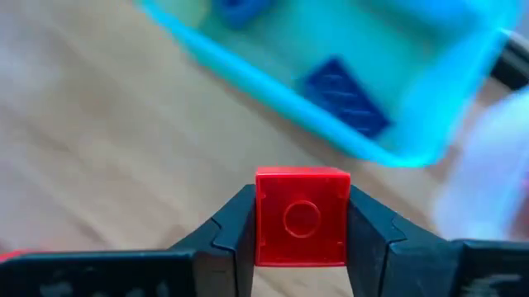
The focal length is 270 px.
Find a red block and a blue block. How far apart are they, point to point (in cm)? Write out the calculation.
Red block: pixel (302, 192), depth ≈ 8.7 cm
Blue block: pixel (333, 91), depth ≈ 18.6 cm
Offset across the image ≈ 6.4 cm
Depth offset = 18.6 − 8.7 = 9.9 cm
Total distance = √(offset across the image² + depth offset²) = √(6.4² + 9.9²) = 11.8 cm
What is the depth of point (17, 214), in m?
0.187
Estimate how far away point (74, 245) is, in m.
0.186
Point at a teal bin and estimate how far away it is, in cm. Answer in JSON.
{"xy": [416, 48], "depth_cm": 21.4}
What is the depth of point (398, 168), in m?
0.206
